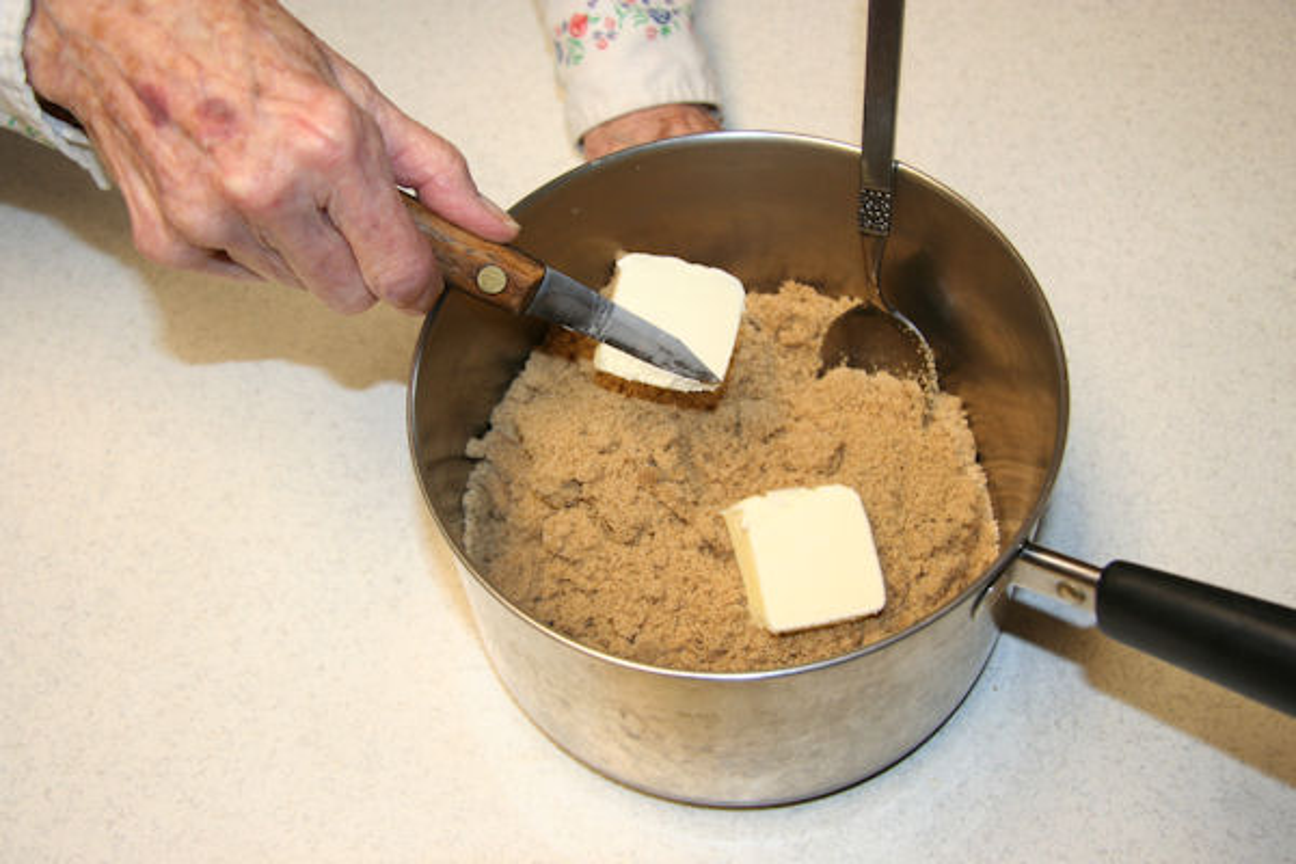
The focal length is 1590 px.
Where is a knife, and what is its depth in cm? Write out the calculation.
Position in the image: (547, 294)
Opposite edges: (405, 204), (718, 379)
Apparent span = sqrt((718 - 405)^2 + (379 - 204)^2) = 359 px
Real span: about 11.3 cm
Depth = focal length * real span / apparent span = 1590 * 11.3 / 359 = 50.0 cm
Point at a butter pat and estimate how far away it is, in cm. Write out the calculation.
Position in the image: (806, 558)
Opposite edges: (735, 504), (880, 610)
Apparent span = sqrt((880 - 735)^2 + (610 - 504)^2) = 180 px
Real span: about 5.6 cm
Depth = focal length * real span / apparent span = 1590 * 5.6 / 180 = 49.5 cm
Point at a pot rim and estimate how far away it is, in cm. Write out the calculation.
Position in the image: (828, 662)
Opposite edges: (413, 441), (1068, 422)
Apparent span = sqrt((1068 - 413)^2 + (441 - 422)^2) = 655 px
Real span: about 18.5 cm
Depth = focal length * real span / apparent span = 1590 * 18.5 / 655 = 44.9 cm
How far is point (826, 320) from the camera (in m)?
0.599
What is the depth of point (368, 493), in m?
0.602
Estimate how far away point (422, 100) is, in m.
0.699
